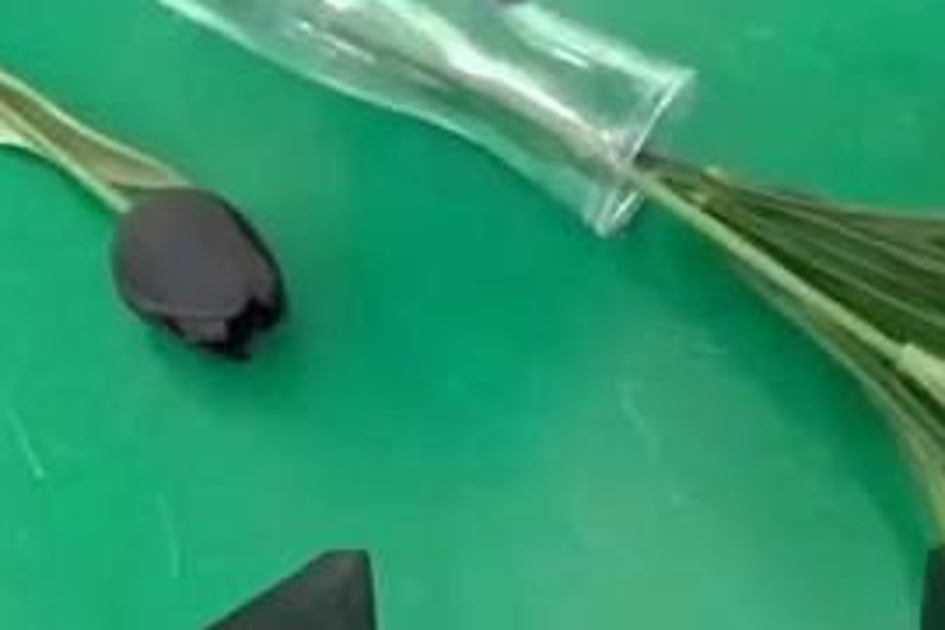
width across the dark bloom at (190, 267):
4.2 cm
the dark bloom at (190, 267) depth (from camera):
26.9 cm
